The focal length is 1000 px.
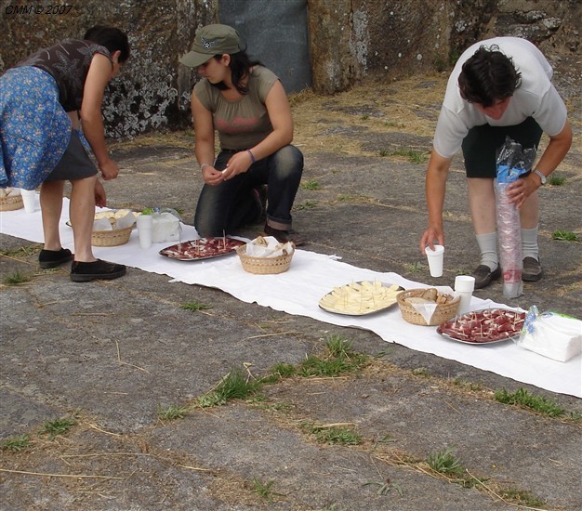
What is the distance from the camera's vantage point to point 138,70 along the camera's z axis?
8.03 m

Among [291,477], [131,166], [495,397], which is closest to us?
[291,477]

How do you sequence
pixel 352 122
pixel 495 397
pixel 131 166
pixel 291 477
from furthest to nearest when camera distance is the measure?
1. pixel 352 122
2. pixel 131 166
3. pixel 495 397
4. pixel 291 477

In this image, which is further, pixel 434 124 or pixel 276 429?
pixel 434 124

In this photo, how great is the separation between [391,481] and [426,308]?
1.26 m

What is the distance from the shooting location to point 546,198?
6125mm

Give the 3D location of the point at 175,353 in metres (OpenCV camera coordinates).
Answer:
(-0.44, 0.37, 3.77)

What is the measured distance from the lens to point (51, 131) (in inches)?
177

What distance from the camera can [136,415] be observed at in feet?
10.6

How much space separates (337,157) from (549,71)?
3.32 m

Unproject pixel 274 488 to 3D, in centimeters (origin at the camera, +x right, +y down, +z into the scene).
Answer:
(-4, 64, 275)

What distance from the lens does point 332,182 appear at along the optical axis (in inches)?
263

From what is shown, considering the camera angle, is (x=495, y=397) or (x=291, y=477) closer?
(x=291, y=477)

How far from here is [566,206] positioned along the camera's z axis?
19.4 feet

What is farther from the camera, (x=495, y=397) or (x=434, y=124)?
(x=434, y=124)

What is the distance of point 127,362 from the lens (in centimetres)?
368

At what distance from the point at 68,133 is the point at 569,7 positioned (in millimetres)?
6608

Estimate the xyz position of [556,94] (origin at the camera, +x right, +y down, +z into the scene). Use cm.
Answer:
(111, -67, 419)

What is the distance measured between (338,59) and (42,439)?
717cm

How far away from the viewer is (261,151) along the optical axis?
16.8 ft

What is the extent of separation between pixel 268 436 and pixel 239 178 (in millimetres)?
2522

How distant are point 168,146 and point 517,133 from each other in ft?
13.6

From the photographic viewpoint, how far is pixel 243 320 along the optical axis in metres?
4.16
